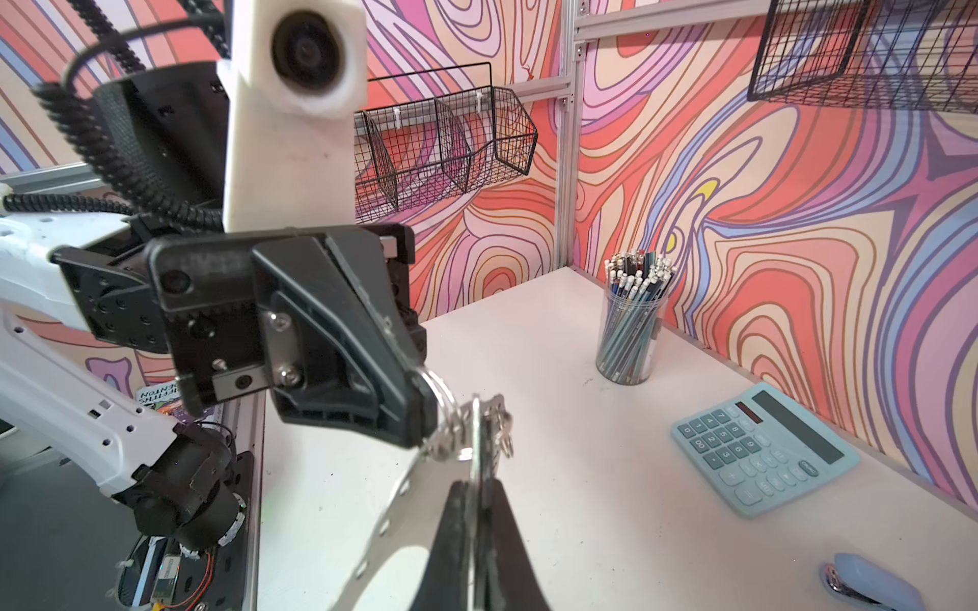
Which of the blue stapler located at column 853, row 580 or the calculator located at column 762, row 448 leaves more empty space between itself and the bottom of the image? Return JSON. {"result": "the calculator"}
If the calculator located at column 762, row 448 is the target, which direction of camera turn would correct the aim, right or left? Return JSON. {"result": "right"}
